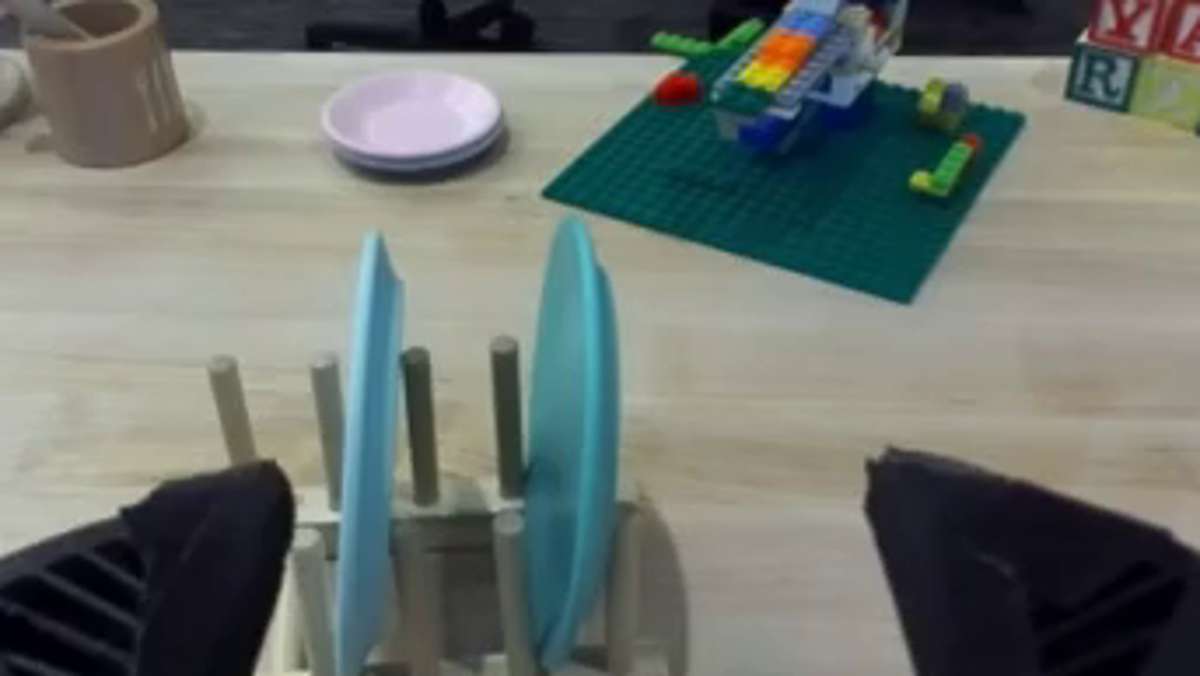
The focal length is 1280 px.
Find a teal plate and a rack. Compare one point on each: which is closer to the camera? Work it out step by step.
Teal plate: pixel (565, 443), depth ≈ 29.9 cm
Rack: pixel (456, 667), depth ≈ 33.7 cm
Depths: 29.9 < 33.7
Answer: teal plate
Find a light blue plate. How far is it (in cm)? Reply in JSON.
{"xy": [365, 460], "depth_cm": 27.5}
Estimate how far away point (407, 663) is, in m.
0.327
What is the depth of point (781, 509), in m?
0.398
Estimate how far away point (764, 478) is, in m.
0.408
